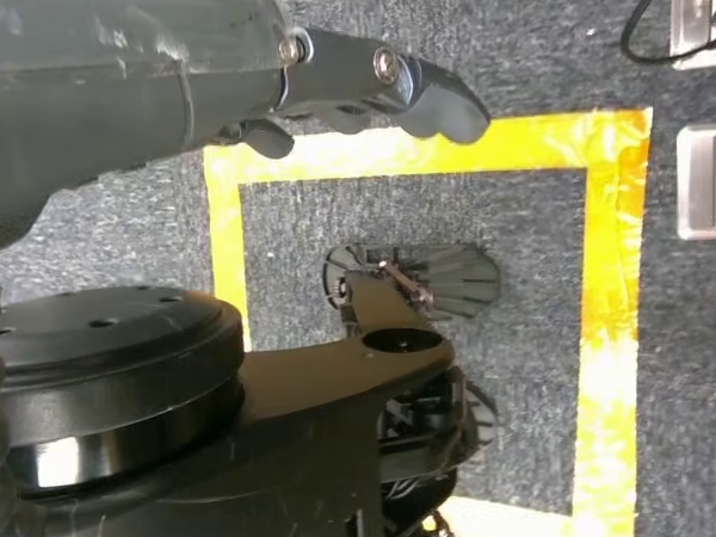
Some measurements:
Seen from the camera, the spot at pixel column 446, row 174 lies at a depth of 63 centimetres.
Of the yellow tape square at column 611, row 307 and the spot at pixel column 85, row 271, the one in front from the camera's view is the yellow tape square at column 611, row 307.
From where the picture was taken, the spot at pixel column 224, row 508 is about 17 centimetres away.
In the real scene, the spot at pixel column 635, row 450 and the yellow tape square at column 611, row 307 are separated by 17 centimetres, point to point.
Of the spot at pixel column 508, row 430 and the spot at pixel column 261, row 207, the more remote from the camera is the spot at pixel column 261, row 207.
